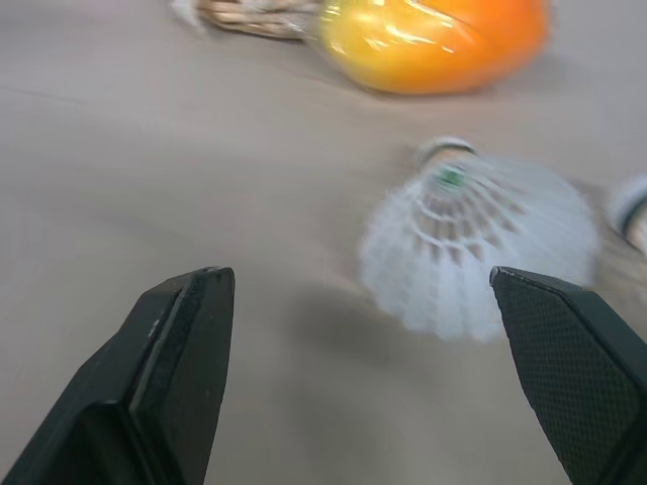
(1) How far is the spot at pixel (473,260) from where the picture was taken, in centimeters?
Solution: ~14 centimeters
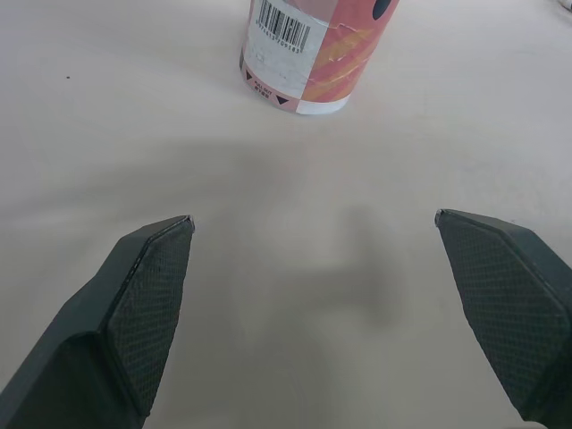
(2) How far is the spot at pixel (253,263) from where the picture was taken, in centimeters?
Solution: ~12 centimeters
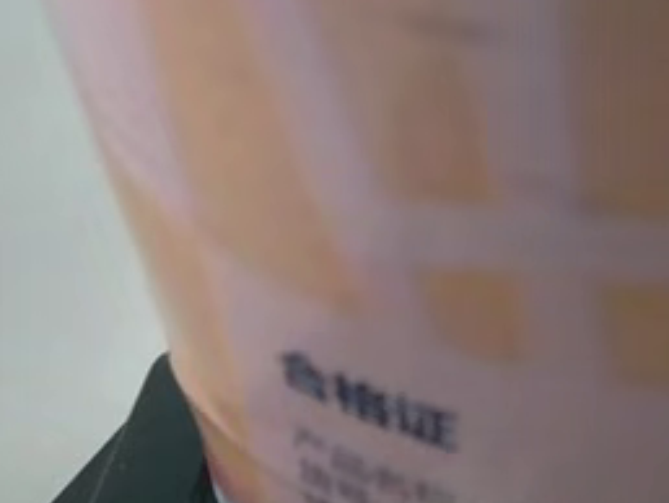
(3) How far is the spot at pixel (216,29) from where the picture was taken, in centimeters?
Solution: ~5 centimeters
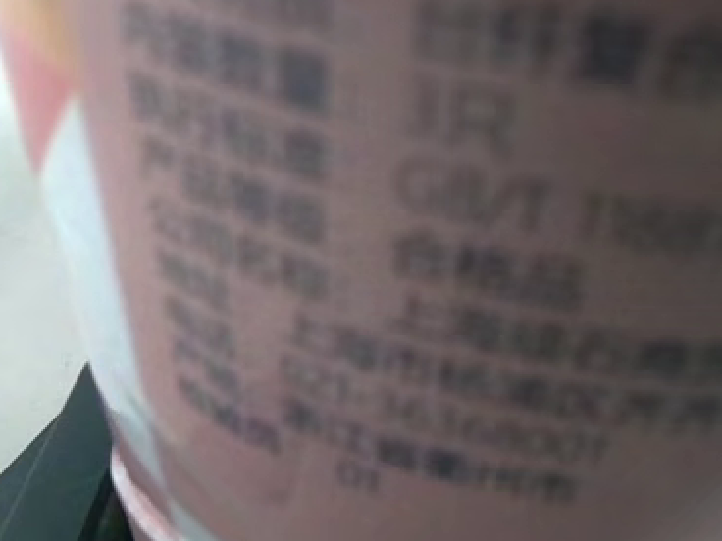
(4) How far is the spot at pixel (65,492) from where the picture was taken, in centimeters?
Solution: ~6 centimeters
